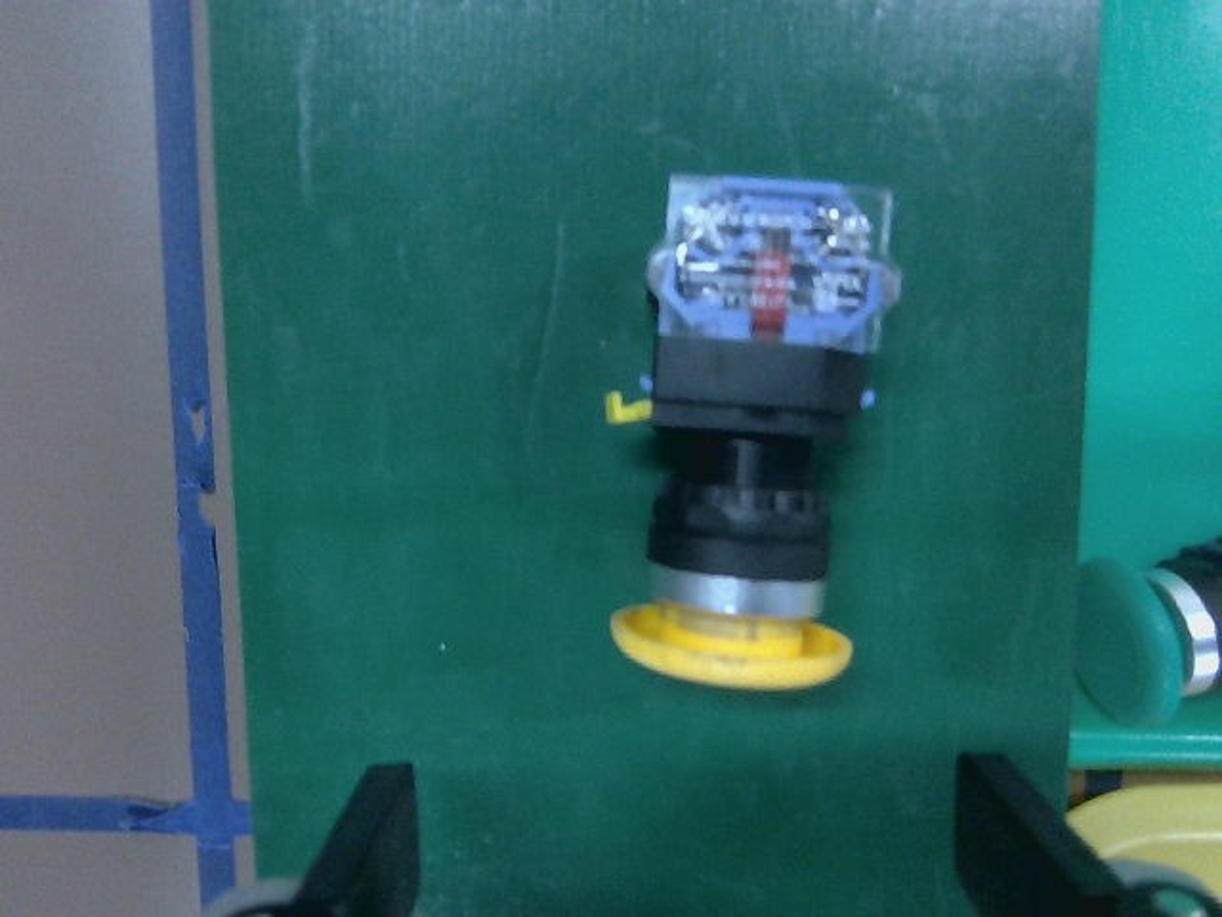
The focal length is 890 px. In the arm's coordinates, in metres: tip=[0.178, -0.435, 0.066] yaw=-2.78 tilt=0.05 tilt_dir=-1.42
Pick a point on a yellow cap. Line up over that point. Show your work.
Yellow cap: pixel (728, 650)
Spot straight below the gripper: (679, 774)
Offset right in the image ≈ 0.007 m
Offset up in the image ≈ 0.029 m
Image right, in the arm's axes = (cos(yaw), sin(yaw)) = (cos(-2.78), sin(-2.78)) = (-0.935, -0.354)
Image up, in the arm's axes = (-sin(yaw), cos(yaw)) = (0.354, -0.935)
Move = offset right * image right + offset up * image up = 0.007 * (-0.935, -0.354) + 0.029 * (0.354, -0.935) = (0.004, -0.030) m
Goal = tip + move = (0.178, -0.435) + (0.004, -0.030) = (0.182, -0.465) m
Length of the move = sqrt(0.004^2 + (-0.030)^2) = 0.030 m
Lined up before moving (within 0.02 m)? 0.030 >= 0.02, so no
